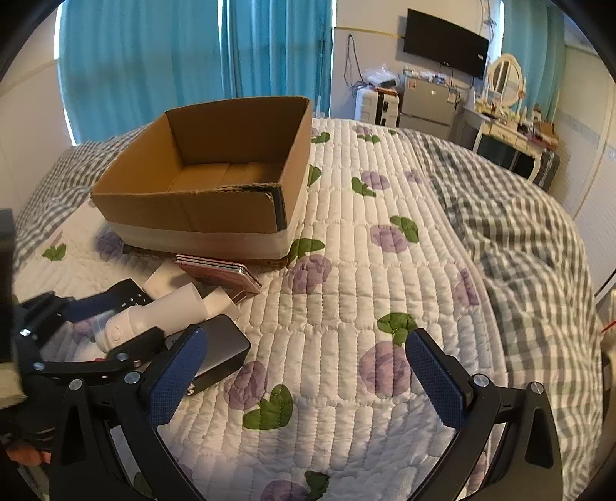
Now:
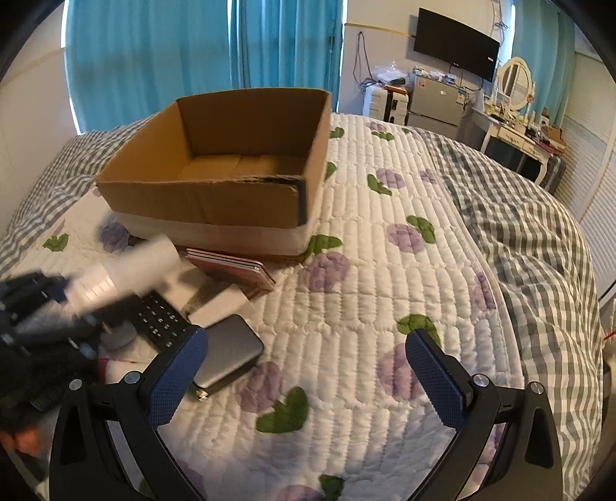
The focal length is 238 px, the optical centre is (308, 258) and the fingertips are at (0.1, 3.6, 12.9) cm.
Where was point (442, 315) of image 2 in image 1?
[423, 312]
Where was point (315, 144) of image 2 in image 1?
[292, 151]
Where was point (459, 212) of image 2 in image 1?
[445, 211]
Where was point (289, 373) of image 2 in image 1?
[273, 372]
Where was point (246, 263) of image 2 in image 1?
[232, 267]
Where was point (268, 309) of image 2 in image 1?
[254, 311]
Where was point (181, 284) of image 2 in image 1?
[171, 288]
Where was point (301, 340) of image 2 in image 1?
[285, 340]
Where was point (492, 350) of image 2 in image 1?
[475, 346]
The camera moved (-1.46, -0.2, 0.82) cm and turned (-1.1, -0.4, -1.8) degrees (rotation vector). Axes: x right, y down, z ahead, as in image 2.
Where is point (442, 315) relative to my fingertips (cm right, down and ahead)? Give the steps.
In image 1: (423, 312)
Lens distortion: too large to triangulate
Depth by eye ≈ 17.2 cm
Right of the camera ≈ 11.2 cm
Down from the camera ≈ 4.7 cm
Offset = (right, down, depth) - fingertips = (11.2, 4.7, 17.2) - (0.1, 3.6, 12.9) = (11.1, 1.1, 4.3) cm
Between the fingers? no
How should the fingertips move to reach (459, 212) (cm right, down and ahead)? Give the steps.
In image 1: (445, 211)
Lens distortion: too large to triangulate
Depth by eye ≈ 26.5 cm
Right of the camera ≈ 20.1 cm
Down from the camera ≈ -6.1 cm
Offset = (right, down, depth) - fingertips = (20.1, -6.1, 26.5) - (0.1, 3.6, 12.9) = (20.0, -9.7, 13.6) cm
Between the fingers? no
